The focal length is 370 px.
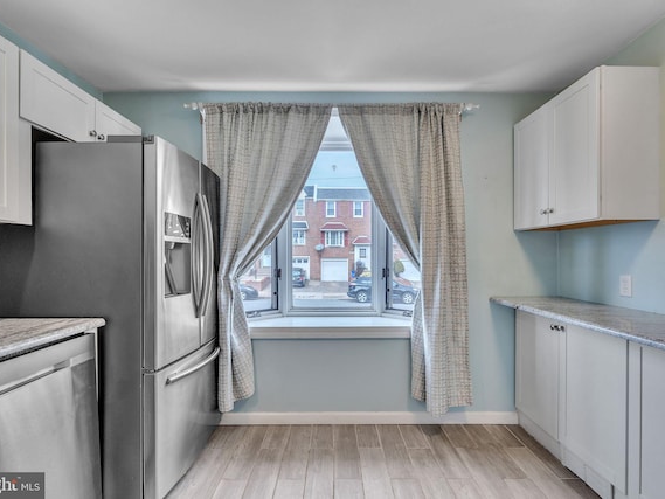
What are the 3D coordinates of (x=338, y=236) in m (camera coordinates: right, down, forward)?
(0.05, -0.10, 2.98)

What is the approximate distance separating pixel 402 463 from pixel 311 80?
2.54 metres

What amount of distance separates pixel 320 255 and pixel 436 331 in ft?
3.52

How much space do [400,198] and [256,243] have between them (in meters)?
1.07

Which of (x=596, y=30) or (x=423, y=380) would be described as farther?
(x=423, y=380)

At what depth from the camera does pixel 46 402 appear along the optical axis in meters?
1.39

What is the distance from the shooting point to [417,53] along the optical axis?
2.17 m

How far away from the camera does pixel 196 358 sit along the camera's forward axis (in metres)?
2.15

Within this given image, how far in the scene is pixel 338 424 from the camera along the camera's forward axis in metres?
2.66

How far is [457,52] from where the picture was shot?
2.17 meters

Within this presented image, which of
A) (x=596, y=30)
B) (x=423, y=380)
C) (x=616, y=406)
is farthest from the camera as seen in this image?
(x=423, y=380)

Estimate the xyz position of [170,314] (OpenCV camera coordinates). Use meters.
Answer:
(-0.82, 0.33, 1.86)

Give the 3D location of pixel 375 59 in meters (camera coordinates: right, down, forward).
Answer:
(0.27, -1.17, 2.24)

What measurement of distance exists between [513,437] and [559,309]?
3.36 ft

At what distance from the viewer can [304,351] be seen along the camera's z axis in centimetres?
268

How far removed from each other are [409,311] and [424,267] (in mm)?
508

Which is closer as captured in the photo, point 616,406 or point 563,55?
point 616,406

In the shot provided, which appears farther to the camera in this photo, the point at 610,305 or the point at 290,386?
the point at 290,386

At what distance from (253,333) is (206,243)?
0.79 m

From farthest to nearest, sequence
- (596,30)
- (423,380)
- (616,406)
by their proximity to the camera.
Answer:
(423,380) → (596,30) → (616,406)

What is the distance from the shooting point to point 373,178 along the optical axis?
262 centimetres

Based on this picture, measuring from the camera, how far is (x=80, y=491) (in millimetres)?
1538

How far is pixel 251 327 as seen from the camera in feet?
8.78
